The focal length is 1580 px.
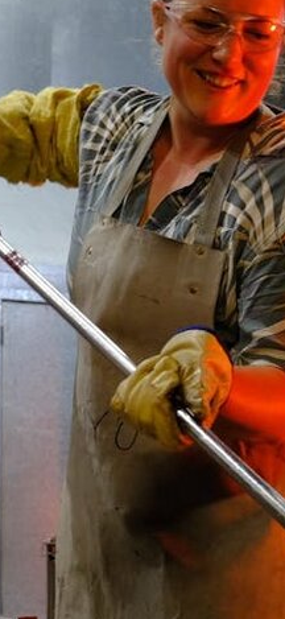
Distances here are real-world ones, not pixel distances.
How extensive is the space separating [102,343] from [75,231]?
1.42ft

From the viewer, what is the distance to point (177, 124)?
8.79ft

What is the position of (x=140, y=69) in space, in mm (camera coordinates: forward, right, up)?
(10290, -13, 1560)

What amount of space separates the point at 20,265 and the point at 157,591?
2.36 feet

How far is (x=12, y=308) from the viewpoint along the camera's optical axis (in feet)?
31.5

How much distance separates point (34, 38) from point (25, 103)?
683cm

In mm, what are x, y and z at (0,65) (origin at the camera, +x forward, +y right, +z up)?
(9736, -874, 1503)

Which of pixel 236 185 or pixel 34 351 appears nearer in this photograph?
pixel 236 185

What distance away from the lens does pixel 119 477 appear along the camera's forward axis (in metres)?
2.52

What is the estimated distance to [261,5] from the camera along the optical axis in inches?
101

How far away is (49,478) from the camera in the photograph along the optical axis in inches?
374

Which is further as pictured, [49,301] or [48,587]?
[48,587]

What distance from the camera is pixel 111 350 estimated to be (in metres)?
2.41

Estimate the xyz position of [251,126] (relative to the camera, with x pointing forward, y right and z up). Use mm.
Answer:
(2597, 178, 300)

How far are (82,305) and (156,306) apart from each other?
212mm

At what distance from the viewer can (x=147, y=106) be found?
287 centimetres

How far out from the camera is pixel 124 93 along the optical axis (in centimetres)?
296

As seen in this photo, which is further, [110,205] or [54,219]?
[54,219]

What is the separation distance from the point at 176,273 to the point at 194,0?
45 cm

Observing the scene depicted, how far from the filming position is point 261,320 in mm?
2359

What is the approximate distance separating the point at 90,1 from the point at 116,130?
7.38 meters
